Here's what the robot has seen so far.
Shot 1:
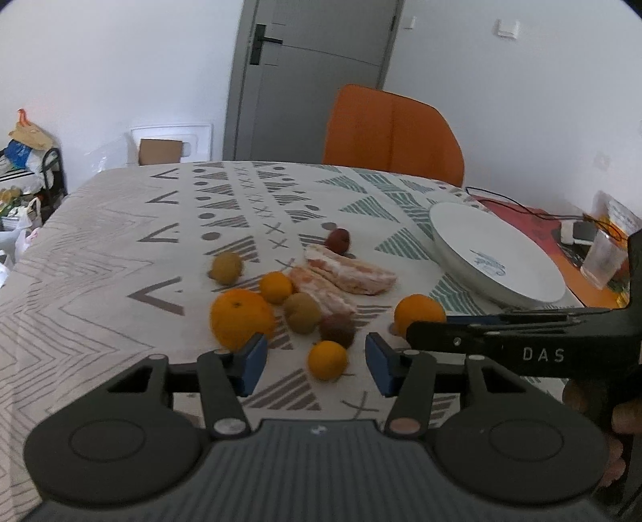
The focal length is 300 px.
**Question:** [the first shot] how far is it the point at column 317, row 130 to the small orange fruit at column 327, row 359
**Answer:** 167.0 cm

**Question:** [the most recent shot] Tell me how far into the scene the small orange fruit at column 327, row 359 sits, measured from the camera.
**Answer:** 17.6 cm

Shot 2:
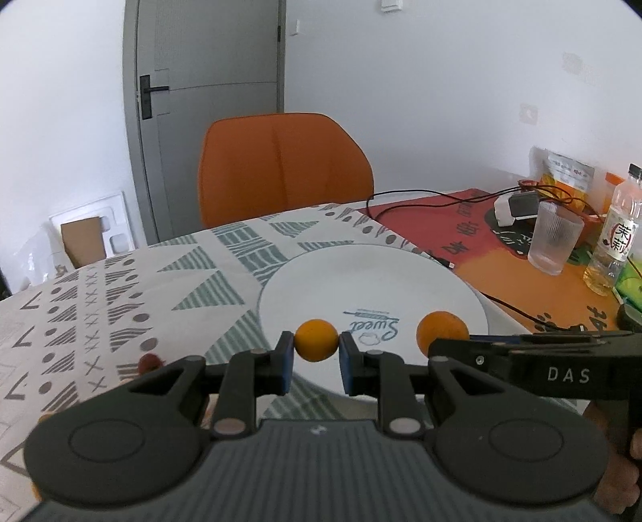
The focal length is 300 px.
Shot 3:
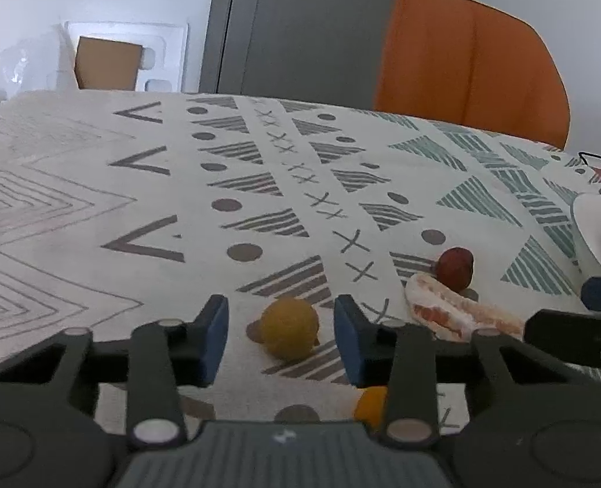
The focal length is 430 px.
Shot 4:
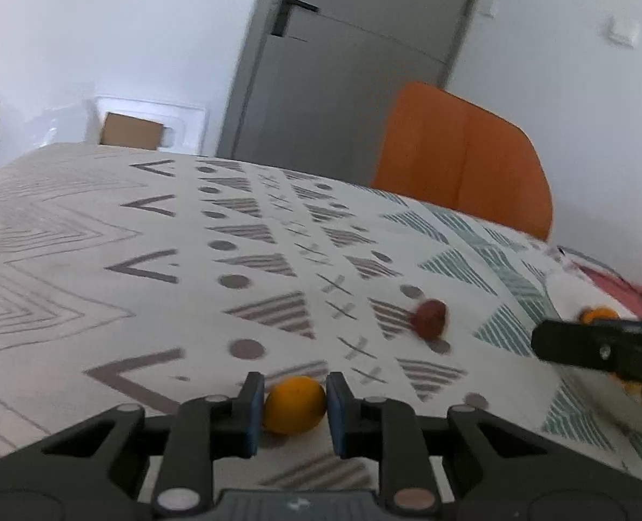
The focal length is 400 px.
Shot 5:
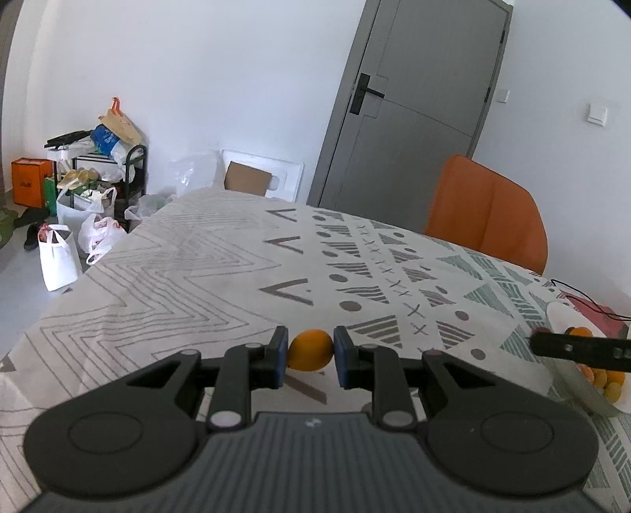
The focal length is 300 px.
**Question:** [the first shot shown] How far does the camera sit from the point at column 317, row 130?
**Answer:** 160.9 cm

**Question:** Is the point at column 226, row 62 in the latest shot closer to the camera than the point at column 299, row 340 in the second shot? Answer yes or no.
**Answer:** No

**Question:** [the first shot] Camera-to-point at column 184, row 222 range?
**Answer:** 28.5 cm

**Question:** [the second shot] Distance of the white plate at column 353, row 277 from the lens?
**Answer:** 32.3 cm

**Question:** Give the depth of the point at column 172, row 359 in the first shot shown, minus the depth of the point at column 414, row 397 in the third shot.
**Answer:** 9.5 cm

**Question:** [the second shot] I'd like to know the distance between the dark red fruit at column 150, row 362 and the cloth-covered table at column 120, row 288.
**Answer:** 15.4 cm

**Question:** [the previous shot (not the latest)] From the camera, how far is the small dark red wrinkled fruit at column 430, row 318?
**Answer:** 24.2 cm

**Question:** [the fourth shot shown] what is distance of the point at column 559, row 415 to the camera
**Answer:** 21.6 cm

